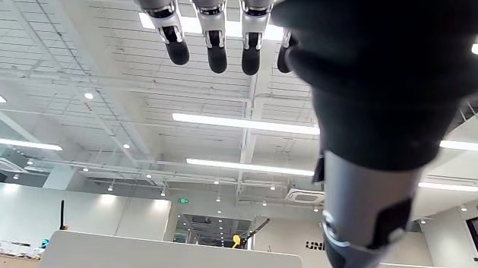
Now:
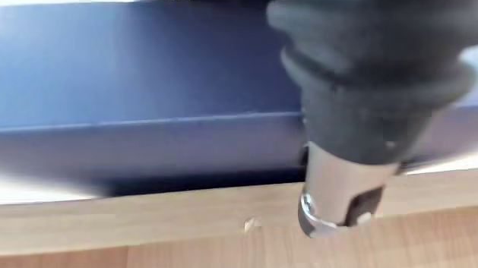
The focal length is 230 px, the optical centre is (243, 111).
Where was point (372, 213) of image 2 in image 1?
on the gripper
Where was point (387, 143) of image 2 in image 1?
on the gripper
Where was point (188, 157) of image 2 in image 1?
out of view
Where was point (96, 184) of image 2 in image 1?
out of view
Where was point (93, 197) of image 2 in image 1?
out of view
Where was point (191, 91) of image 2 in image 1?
out of view
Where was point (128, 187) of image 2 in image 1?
out of view
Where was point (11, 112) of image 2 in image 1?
out of view
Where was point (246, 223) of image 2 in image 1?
out of view
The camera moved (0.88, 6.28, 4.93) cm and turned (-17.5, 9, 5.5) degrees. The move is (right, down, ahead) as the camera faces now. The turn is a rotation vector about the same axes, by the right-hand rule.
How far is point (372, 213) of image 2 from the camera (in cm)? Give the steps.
In image 1: it moves with the camera, so can't triangulate
Depth ≈ 6.4 cm
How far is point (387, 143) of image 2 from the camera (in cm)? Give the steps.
In image 1: it moves with the camera, so can't triangulate
Depth ≈ 4.9 cm
